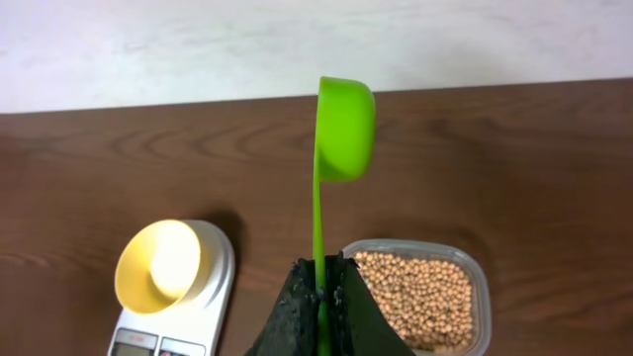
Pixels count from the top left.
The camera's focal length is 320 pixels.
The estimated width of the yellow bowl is 4.8 inches.
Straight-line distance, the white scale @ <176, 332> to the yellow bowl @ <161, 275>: 3.1 inches.
